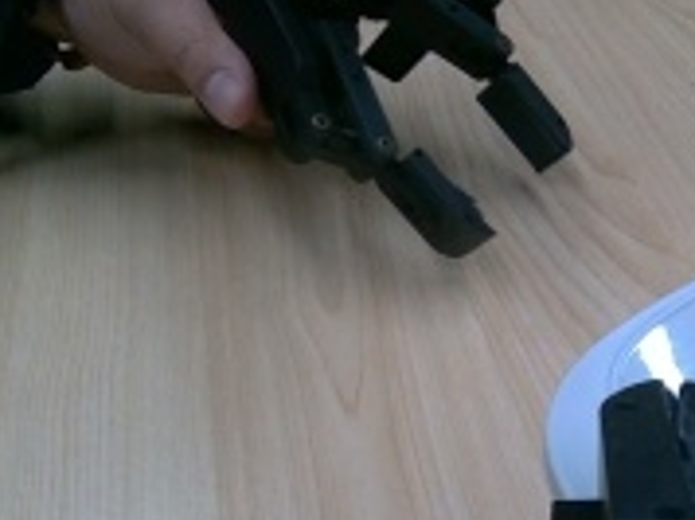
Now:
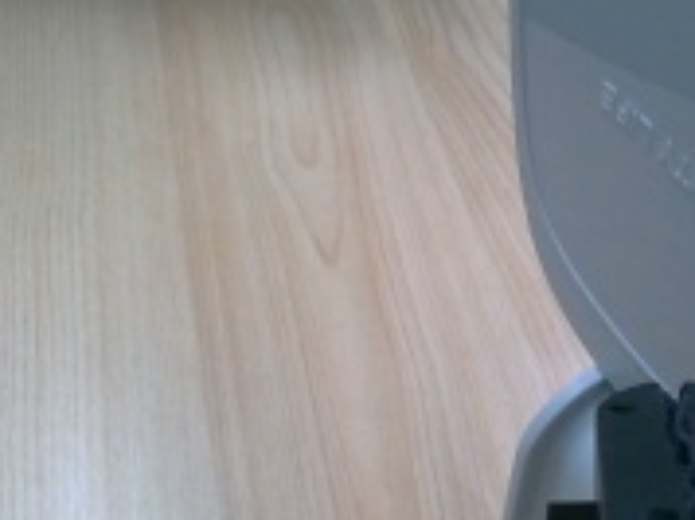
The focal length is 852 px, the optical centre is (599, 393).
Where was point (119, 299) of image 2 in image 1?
[143, 459]
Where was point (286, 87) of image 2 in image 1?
[314, 233]
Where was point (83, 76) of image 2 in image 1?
[121, 231]
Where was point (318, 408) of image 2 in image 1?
out of view
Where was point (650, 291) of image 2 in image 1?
hidden
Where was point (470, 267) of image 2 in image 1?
[491, 412]
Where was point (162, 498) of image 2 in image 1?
out of view
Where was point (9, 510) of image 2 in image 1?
out of view
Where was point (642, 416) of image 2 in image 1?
on the gripper
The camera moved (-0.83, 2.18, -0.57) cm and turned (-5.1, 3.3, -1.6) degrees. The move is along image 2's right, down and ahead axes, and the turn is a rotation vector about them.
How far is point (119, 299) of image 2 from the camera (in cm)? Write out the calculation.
In image 1: (143, 459)
Lens distortion: small
With the camera's turn undone = (143, 459) rotated by (5.1, -3.3, 1.6) degrees = (78, 370)
Parallax in y = 370 - 299 = 71 px
Pixels from centre = 370 - 393 = -23 px
Depth = (focal length × move down - pixels from centre × move ahead) / parallax = (852 × 2.18 - (-23) × (-0.57)) / 71 = (1857.36 - 13.11) / 71 = 1844.25 / 71 = 26.0 cm
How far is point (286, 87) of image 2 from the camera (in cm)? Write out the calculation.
In image 1: (314, 233)
Lens distortion: small
With the camera's turn undone = (314, 233) rotated by (5.1, -3.3, 1.6) degrees = (257, 140)
Parallax in y = 140 - 87 = 53 px
Pixels from centre = 140 - 393 = -253 px
Depth = (focal length × move down - pixels from centre × move ahead) / parallax = (852 × 2.18 - (-253) × (-0.57)) / 53 = (1857.36 - 144.21) / 53 = 1713.15 / 53 = 32.3 cm
